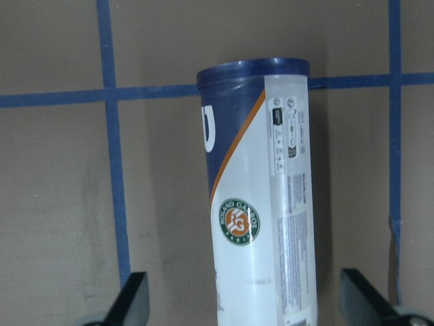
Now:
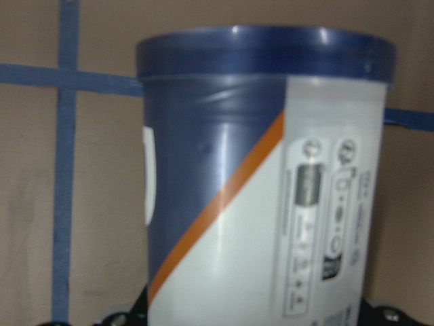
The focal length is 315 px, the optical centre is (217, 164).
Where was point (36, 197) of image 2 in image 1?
[98, 175]
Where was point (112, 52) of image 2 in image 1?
[137, 73]
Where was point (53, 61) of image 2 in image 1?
[101, 84]
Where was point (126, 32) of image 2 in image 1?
[144, 59]
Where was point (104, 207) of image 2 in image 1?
[144, 174]
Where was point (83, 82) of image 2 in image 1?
[120, 95]
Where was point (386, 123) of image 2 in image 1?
[318, 90]
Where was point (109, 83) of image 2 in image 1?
[137, 93]
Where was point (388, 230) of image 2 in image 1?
[335, 161]
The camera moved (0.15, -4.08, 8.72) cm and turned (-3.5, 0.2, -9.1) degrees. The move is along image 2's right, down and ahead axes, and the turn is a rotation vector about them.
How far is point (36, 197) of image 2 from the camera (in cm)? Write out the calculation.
Same point in image 1: (98, 175)
Lens distortion: small
Without the rotation = (98, 175) rotated by (3.5, -0.2, 9.1) degrees = (98, 137)
Disparity in x = 98 - 36 = 62 px
Pixels from centre = 98 - 217 = -119 px
Depth = (focal length * move right - pixels from centre * move ahead) / disparity = (315 * 0.15 - (-119) * 8.72) / 62 = (47.25 - (-1037.68)) / 62 = 1084.93 / 62 = 17.5 cm
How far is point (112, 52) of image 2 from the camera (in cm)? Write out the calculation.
Same point in image 1: (137, 73)
Lens distortion: small
Without the rotation = (137, 73) rotated by (3.5, -0.2, 9.1) degrees = (151, 40)
Disparity in x = 151 - 112 = 39 px
Pixels from centre = 151 - 217 = -66 px
Depth = (focal length * move right - pixels from centre * move ahead) / disparity = (315 * 0.15 - (-66) * 8.72) / 39 = (47.25 - (-575.52)) / 39 = 622.77 / 39 = 16.0 cm
